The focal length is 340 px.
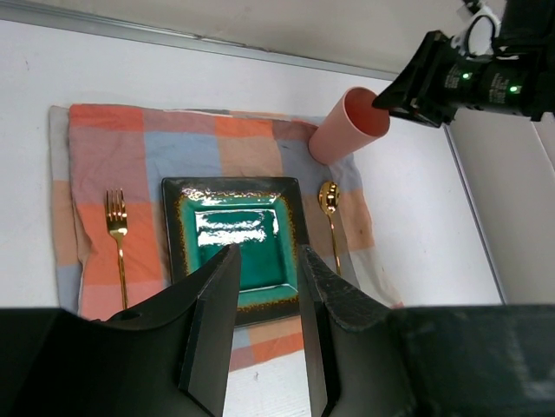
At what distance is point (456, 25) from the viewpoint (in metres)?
0.694

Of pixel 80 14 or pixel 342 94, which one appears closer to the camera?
pixel 80 14

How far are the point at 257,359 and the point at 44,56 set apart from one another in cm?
49.7

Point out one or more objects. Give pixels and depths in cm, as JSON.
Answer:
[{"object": "cup", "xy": [347, 124], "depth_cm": 49.3}]

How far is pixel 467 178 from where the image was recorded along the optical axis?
2.635 feet

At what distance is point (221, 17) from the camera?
558mm

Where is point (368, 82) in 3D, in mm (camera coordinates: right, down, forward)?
(191, -282, 732)

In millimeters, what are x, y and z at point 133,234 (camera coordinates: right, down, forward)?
(-185, 26, 426)

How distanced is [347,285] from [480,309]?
63 millimetres

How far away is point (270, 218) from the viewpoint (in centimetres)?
51.4

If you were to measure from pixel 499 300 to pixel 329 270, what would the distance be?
0.770 meters

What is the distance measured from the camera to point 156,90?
1.664ft

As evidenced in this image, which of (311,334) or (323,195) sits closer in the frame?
(311,334)

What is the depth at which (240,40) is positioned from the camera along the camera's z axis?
0.608 m

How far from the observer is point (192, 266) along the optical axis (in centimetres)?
44.6

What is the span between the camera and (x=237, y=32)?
59.3cm

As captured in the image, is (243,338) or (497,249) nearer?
(243,338)

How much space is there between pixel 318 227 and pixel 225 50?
0.347m
